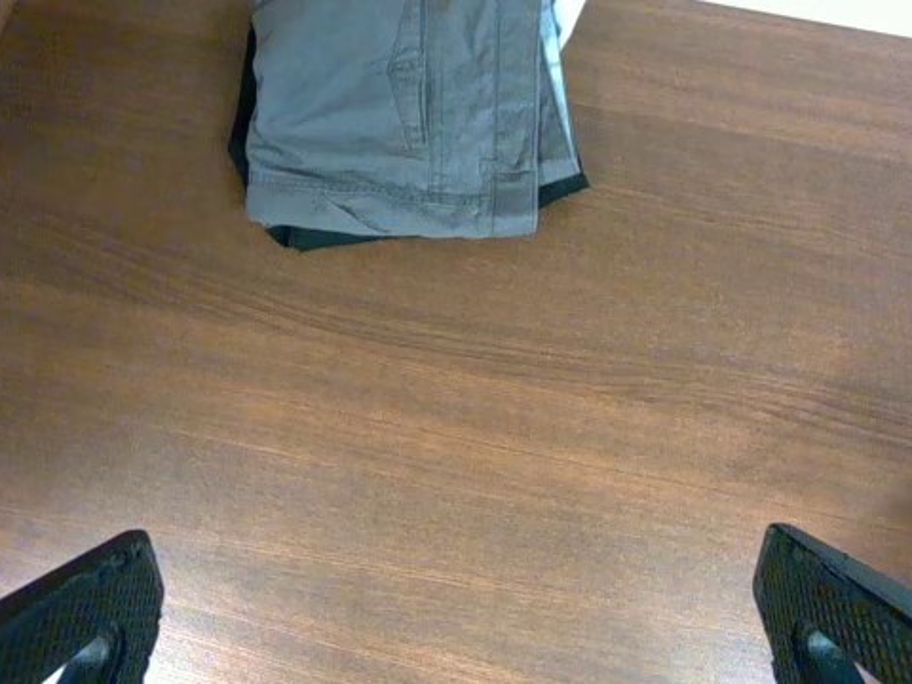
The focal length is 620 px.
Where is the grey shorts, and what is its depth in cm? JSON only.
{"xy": [409, 139], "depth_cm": 51.6}
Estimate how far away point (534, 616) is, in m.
0.475
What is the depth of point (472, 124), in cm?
52.3
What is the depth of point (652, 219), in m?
0.565
